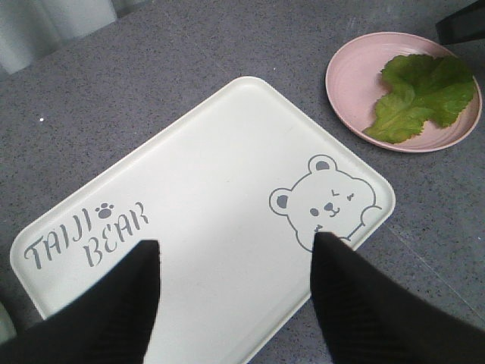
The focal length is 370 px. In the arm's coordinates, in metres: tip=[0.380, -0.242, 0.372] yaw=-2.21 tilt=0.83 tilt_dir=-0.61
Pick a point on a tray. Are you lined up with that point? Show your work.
Tray: pixel (235, 187)
Where the gripper would land if it went straight down: (233, 321)
Error right in the picture ≈ 0.002 m
Error up in the picture ≈ 0.146 m
Picture right, in the arm's axes = (cos(yaw), sin(yaw)) = (cos(-2.21), sin(-2.21)) = (-0.597, -0.803)
Picture up, in the arm's axes = (-sin(yaw), cos(yaw)) = (0.803, -0.597)
Move = error right · picture right + error up · picture up = 0.002 · (-0.597, -0.803) + 0.146 · (0.803, -0.597) = (0.116, -0.089) m
Target = tip + move = (0.380, -0.242) + (0.116, -0.089) = (0.496, -0.331) m
Length of the move = √(0.116² + (-0.089)²) = 0.146 m
Lined up (within 0.02 m)? 0.146 ≥ 0.02, so no
